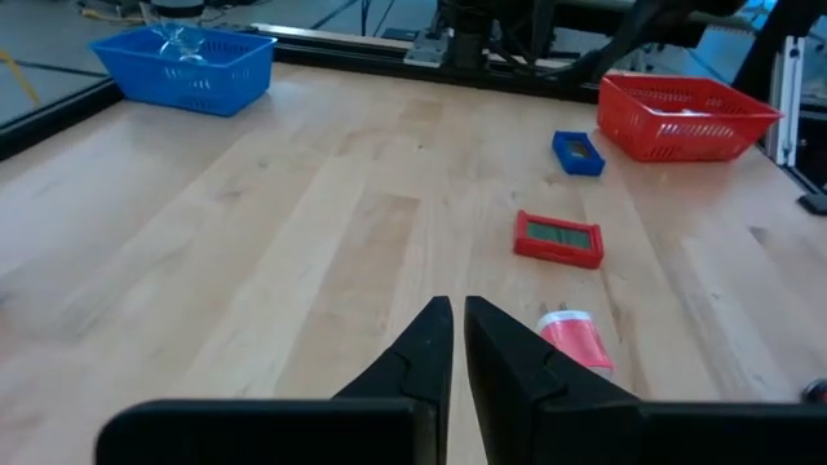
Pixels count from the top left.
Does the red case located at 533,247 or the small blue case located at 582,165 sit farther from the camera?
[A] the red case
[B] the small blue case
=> B
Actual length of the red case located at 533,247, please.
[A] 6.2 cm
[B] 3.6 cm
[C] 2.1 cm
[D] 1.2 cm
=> A
